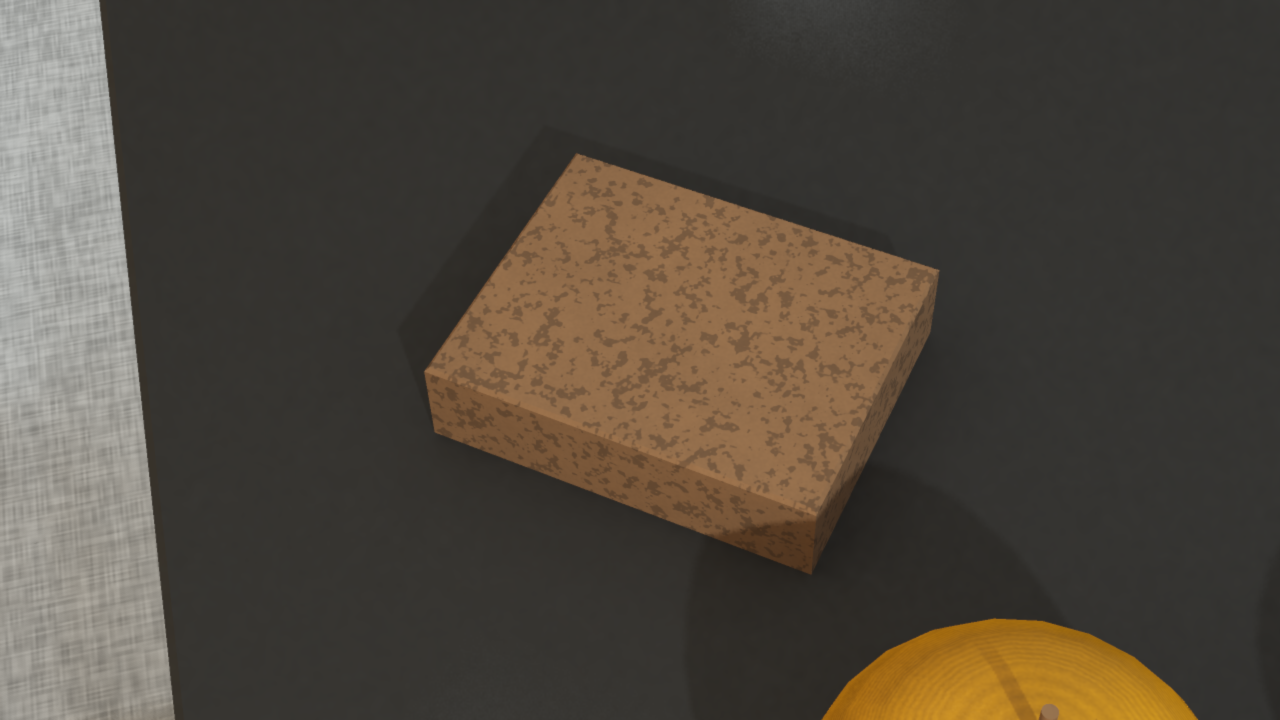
Operator: Depth of the box at (686,358) from the viewer?
Robot: 0.382 meters
Operator: Could you estimate how far the spot at pixel (769,714) is from the camera?
Robot: 0.356 meters
Operator: What is the depth value of the spot at pixel (771,460)?
Robot: 0.366 meters
Operator: Tell me how far into the scene the spot at pixel (580,345) sits, measured from the camera.
Robot: 0.385 meters
Operator: What's the z-distance of the spot at pixel (737,410) from the camera?
Robot: 0.374 meters
